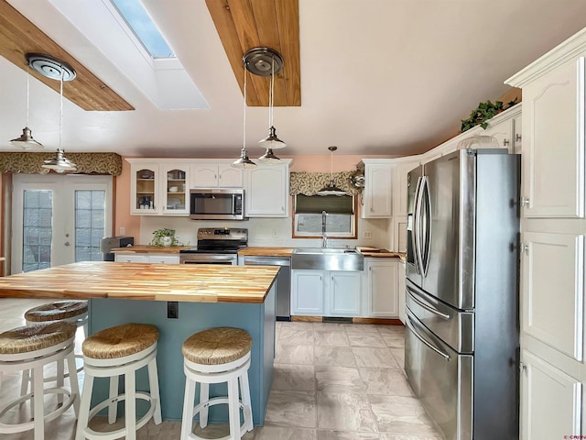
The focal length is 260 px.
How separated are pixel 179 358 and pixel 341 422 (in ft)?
3.85

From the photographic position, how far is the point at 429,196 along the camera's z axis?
172cm

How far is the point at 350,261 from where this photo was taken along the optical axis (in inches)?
130

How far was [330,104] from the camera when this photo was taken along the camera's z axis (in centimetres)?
234

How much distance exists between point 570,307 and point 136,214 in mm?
4822

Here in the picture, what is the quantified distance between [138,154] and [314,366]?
158 inches

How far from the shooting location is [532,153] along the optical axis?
4.22 feet

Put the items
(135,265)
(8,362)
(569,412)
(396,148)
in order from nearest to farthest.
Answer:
(569,412)
(8,362)
(135,265)
(396,148)

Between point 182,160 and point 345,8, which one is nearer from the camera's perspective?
point 345,8

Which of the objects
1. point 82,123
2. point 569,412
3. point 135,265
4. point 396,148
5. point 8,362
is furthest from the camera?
point 396,148

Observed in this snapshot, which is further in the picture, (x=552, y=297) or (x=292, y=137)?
(x=292, y=137)

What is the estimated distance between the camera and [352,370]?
234cm

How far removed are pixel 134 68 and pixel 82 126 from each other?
155 centimetres

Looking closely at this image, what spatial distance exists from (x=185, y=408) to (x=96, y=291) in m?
0.78

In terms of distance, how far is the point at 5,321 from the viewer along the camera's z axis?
129 inches

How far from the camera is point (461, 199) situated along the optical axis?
143cm

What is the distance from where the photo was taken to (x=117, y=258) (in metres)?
3.66

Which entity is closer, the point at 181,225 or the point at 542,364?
the point at 542,364

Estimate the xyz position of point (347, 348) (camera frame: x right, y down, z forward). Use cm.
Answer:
(58, 137, 274)

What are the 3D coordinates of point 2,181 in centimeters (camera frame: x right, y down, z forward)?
(-481, -64, 426)

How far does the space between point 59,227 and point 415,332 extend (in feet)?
17.8

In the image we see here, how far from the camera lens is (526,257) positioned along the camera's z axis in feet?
4.35

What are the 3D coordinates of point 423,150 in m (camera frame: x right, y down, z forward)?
(1.93, -1.02, 3.81)
